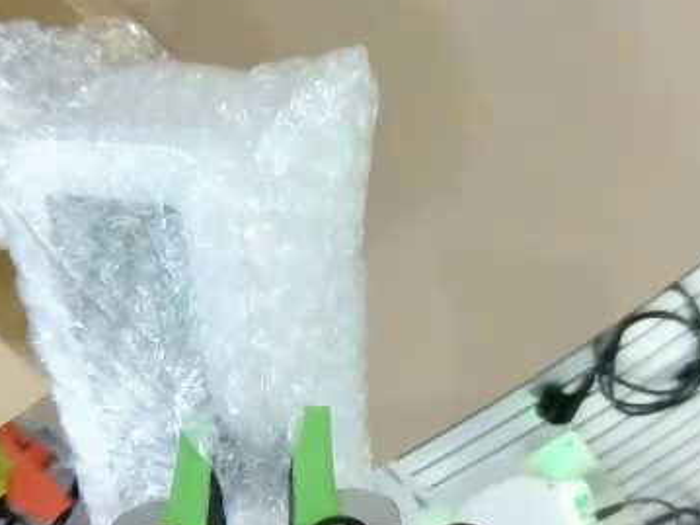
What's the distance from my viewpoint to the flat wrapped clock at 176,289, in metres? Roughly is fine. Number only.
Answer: 0.13
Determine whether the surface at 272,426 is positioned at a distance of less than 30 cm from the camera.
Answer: yes
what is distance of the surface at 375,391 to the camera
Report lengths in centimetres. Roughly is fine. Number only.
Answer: 53
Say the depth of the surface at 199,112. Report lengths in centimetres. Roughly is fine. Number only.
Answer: 13
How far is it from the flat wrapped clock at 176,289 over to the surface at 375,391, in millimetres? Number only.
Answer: 418
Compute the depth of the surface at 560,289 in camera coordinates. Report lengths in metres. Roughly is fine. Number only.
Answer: 0.50
